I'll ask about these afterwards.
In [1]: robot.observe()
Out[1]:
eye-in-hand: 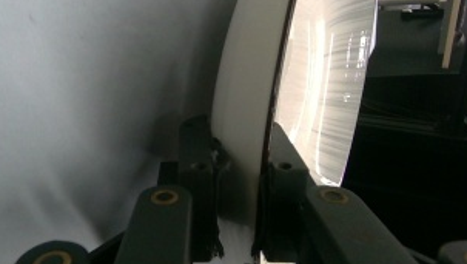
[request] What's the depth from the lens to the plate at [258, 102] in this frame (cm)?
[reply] 7.8
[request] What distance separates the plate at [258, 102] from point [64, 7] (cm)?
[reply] 5.0
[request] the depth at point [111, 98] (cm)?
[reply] 9.2
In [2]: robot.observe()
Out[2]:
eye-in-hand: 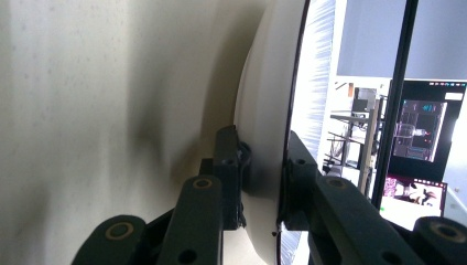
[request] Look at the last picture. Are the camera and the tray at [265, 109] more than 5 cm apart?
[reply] yes
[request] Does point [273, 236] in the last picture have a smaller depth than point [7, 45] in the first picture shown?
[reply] no
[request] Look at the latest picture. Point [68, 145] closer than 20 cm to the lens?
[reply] yes
